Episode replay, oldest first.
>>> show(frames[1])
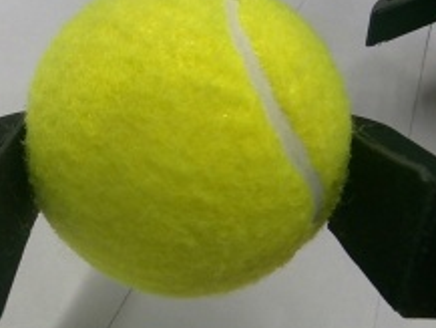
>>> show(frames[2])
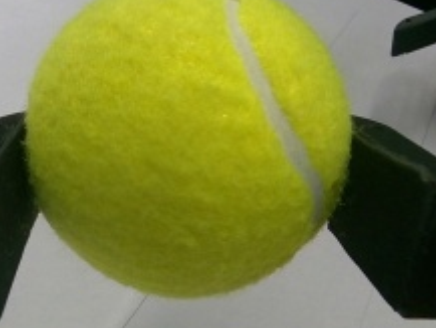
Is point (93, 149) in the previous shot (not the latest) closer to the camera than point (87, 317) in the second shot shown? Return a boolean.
True
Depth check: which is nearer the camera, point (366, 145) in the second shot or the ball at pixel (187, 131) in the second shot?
The ball at pixel (187, 131) in the second shot
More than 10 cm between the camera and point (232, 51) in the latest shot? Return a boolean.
False
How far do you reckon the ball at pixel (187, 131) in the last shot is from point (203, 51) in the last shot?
1.3 cm
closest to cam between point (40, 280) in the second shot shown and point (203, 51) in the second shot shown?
Point (203, 51) in the second shot shown
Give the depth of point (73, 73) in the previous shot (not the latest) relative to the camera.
7.2 cm
